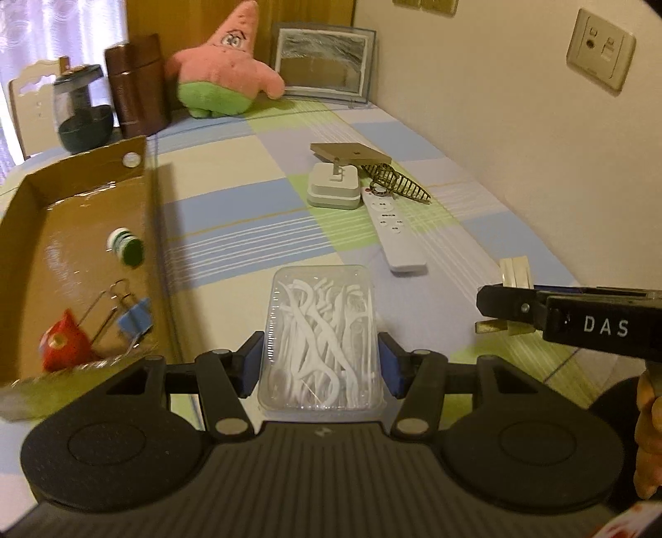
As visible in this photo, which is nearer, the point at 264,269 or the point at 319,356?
the point at 319,356

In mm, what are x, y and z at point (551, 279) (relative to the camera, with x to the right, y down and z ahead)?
(293, 23, 315)

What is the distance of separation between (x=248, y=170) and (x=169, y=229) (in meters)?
0.143

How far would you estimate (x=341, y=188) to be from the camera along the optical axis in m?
0.347

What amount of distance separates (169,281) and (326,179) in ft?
0.681

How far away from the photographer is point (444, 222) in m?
0.365

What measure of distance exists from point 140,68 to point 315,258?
458 mm

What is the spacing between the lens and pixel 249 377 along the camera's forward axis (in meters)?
0.110

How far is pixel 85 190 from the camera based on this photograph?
0.350 metres

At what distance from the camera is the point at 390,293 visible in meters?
0.286

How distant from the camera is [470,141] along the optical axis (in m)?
0.438

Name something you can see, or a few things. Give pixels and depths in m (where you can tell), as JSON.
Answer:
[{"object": "cardboard box", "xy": [83, 232], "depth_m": 0.301}, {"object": "small green bottle", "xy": [126, 246], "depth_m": 0.265}, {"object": "checked tablecloth", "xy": [232, 232], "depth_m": 0.324}, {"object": "clear floss-pick box", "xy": [319, 337]}, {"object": "binder clip", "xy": [135, 319], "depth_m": 0.227}]

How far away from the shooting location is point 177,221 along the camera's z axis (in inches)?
13.01

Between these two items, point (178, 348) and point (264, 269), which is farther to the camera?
point (264, 269)

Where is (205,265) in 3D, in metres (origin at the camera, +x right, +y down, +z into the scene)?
(-0.116, 0.004, 0.291)

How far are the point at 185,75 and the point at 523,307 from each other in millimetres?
596

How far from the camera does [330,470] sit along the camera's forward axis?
0.048 metres
